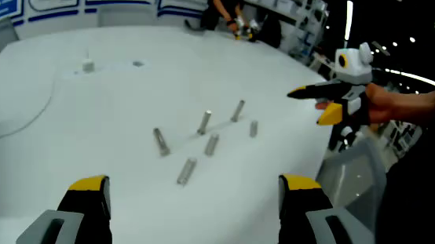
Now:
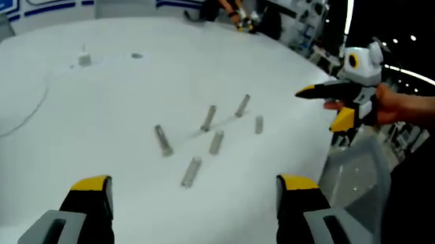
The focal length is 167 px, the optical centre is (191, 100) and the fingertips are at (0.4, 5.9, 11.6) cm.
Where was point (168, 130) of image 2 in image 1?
[166, 133]
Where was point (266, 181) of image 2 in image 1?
[265, 182]
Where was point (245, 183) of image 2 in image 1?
[239, 183]
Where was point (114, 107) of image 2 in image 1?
[115, 112]
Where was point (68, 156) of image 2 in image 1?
[70, 156]
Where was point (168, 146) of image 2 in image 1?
[165, 147]
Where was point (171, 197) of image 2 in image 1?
[168, 196]
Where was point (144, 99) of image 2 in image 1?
[144, 104]
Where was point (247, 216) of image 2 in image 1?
[246, 217]
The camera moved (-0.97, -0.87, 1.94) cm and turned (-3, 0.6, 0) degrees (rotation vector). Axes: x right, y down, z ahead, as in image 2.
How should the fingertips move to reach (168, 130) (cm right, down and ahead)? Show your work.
Match in image 1: (166, 133)
Lens distortion: small
Corrected for the turn = (166, 133) rotated by (3, -0.6, 0) degrees = (164, 124)
Disparity in y = 124 - 130 = -6 px, too small to triangulate
Depth: about 30.1 cm
Right of the camera: about -4.3 cm
Down from the camera: about 5.6 cm
From the fingertips = (right, down, depth) - fingertips = (-4.3, 5.6, 30.1) - (0.4, 5.9, 11.6) = (-4.7, -0.3, 18.5) cm
If I closed now, would that point be between the fingertips? no
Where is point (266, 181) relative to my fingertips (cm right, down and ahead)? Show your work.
Match in image 1: (265, 182)
Lens distortion: too large to triangulate
Depth: about 25.2 cm
Right of the camera: about 13.4 cm
Down from the camera: about 14.6 cm
From the fingertips = (right, down, depth) - fingertips = (13.4, 14.6, 25.2) - (0.4, 5.9, 11.6) = (13.0, 8.7, 13.6) cm
If I closed now, would that point be between the fingertips? no
